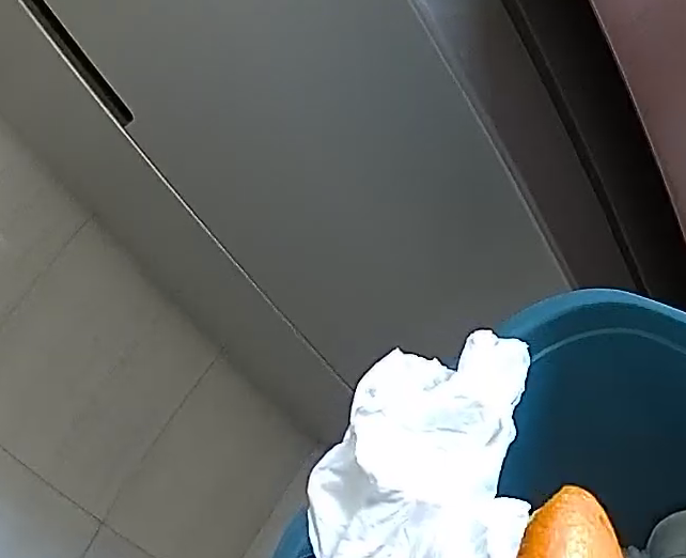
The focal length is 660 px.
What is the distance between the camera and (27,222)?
1.155 meters

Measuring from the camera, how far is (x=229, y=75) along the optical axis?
58.0 centimetres

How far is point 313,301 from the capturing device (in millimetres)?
856

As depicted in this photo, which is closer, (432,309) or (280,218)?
(432,309)

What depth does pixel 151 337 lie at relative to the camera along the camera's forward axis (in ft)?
4.310

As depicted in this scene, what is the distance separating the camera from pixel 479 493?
0.527 ft

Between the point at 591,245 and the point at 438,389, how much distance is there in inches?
14.84

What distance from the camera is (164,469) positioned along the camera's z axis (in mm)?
1327

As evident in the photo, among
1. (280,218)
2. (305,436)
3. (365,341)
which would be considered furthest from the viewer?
(305,436)

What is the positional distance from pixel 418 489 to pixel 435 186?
0.386 metres

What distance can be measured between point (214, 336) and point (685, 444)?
115.6 centimetres

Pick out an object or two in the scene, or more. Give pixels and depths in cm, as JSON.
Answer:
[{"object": "grey fridge", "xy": [203, 20], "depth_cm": 54.0}]

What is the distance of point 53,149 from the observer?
1.060m

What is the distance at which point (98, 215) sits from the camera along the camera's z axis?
118.0 centimetres

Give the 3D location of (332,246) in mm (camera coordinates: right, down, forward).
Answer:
(-12, -35, 708)

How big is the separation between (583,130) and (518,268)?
12.6cm

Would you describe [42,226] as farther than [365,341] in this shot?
Yes

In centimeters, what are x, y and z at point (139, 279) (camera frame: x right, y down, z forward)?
(-41.4, -2.1, 129.6)
